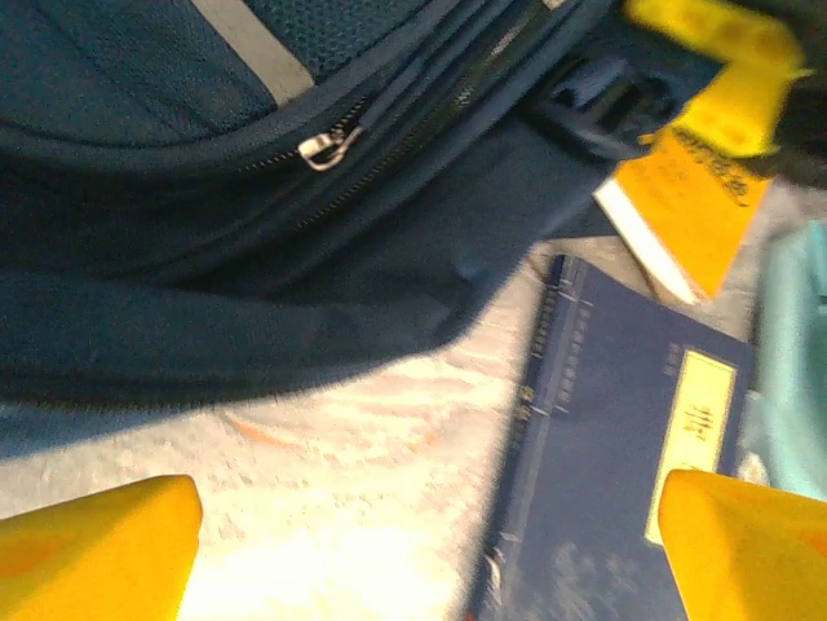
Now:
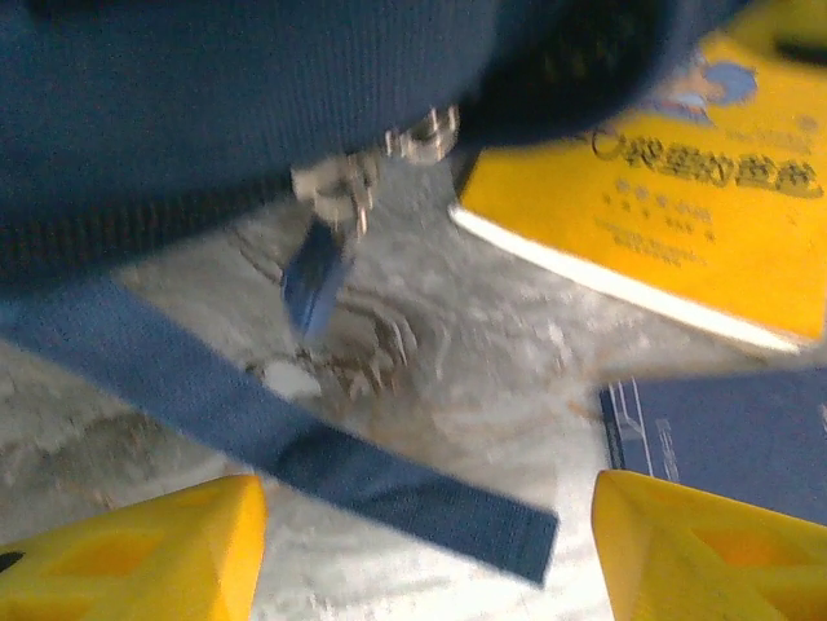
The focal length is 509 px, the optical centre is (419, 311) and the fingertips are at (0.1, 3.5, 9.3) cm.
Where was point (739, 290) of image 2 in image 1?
[682, 239]
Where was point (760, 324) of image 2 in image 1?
[681, 266]
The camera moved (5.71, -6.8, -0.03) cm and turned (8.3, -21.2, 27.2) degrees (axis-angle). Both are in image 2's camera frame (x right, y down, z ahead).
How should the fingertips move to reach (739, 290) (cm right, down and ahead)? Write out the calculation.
In image 1: (682, 239)
Lens distortion: small
Corrected for the turn = (682, 239) rotated by (-8.3, 21.2, -27.2) degrees = (899, 107)
Parallax in y = 107 - 290 = -183 px
Pixels from centre = 107 - 311 = -204 px
Depth = (focal length * move down - pixels from centre * move ahead) / parallax = (509 * (-6.8) - (-204) * (-0.03)) / (-183) = (-3461.2 - 6.12) / (-183) = -3467.32 / (-183) = 18.9 cm
Right of the camera ≈ 12.0 cm
Down from the camera ≈ -0.8 cm
From the fingertips = (right, down, depth) - fingertips = (12.0, -0.8, 18.9) - (0.1, 3.5, 9.3) = (11.9, -4.3, 9.6) cm
Would the fingertips close on that exact spot? no
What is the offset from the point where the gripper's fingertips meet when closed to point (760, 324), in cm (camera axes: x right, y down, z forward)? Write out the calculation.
In image 1: (681, 266)
Lens distortion: small
Corrected for the turn = (681, 266) rotated by (-8.3, 21.2, -27.2) degrees = (919, 135)
Parallax in y = 135 - 324 = -189 px
Pixels from centre = 135 - 311 = -176 px
Depth = (focal length * move down - pixels from centre * move ahead) / parallax = (509 * (-6.8) - (-176) * (-0.03)) / (-189) = (-3461.2 - 5.28) / (-189) = -3466.48 / (-189) = 18.3 cm
Right of the camera ≈ 12.4 cm
Down from the camera ≈ 0.5 cm
From the fingertips = (right, down, depth) - fingertips = (12.4, 0.5, 18.3) - (0.1, 3.5, 9.3) = (12.3, -3.0, 9.0) cm
Would the fingertips close on that exact spot? no
